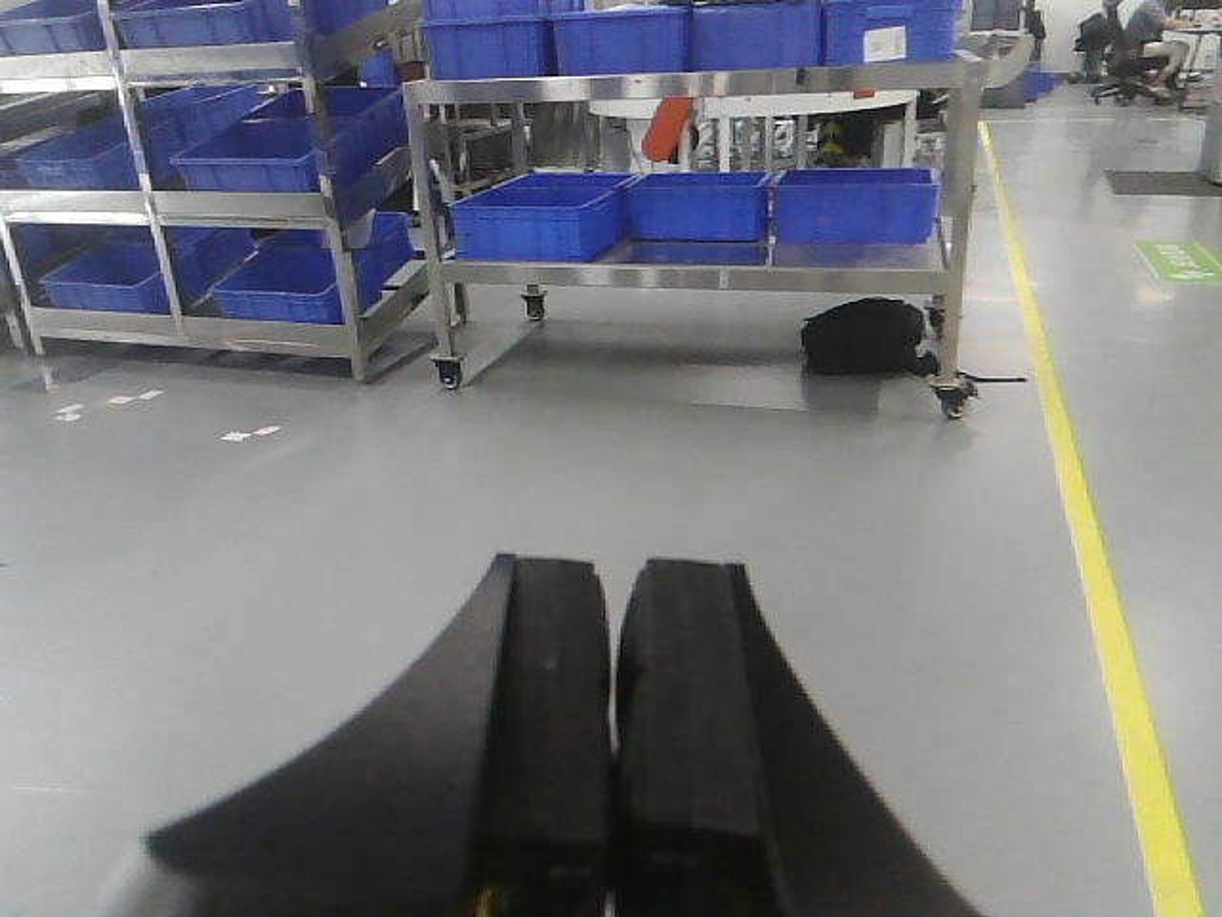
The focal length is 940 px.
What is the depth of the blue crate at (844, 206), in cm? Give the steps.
Actual size ~ 42.8 cm
Edges: (776, 206), (936, 206)
Apparent size = 936 - 776 = 160 px
Depth = focal length * actual size / apparent size = 940 * 42.8 / 160 = 251.4 cm
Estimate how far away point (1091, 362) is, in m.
2.70
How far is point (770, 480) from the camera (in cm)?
212.4
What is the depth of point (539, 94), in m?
2.42
